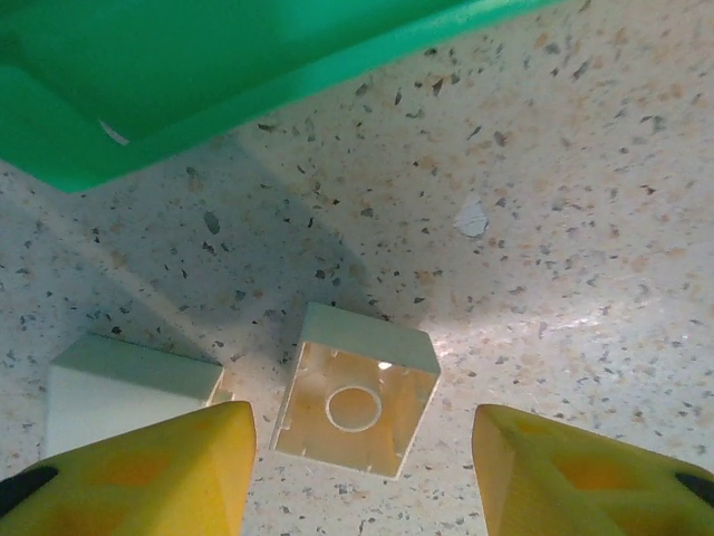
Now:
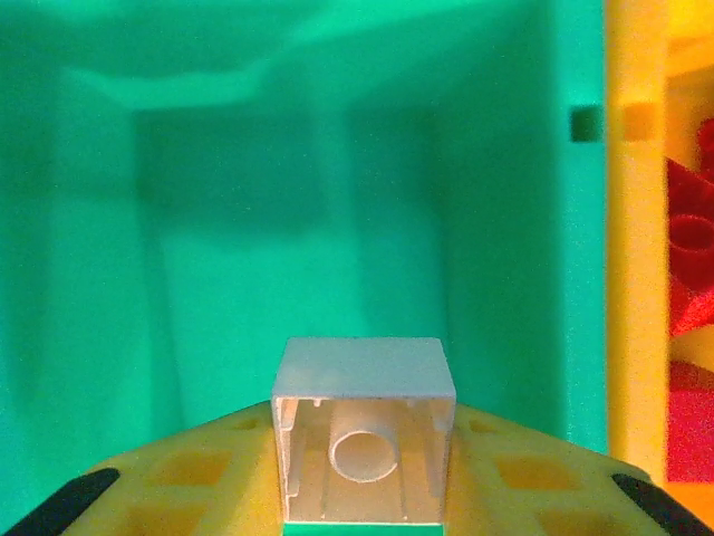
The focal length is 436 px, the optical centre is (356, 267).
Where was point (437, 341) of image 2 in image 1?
moved
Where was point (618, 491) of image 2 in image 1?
on the gripper
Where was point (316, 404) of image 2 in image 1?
moved
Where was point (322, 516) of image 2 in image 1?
moved
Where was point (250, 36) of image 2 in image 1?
out of view
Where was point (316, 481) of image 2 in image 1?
moved
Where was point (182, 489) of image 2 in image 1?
on the gripper
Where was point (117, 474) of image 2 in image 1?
on the gripper
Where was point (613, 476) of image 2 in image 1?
on the gripper
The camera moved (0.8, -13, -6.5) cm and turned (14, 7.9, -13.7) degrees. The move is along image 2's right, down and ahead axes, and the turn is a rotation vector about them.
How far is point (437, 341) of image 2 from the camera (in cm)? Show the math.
In image 1: it moved, so can't triangulate
Depth by eye ≈ 8.9 cm
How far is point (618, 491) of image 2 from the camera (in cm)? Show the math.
In image 1: it moves with the camera, so can't triangulate
Depth by eye ≈ 5.7 cm
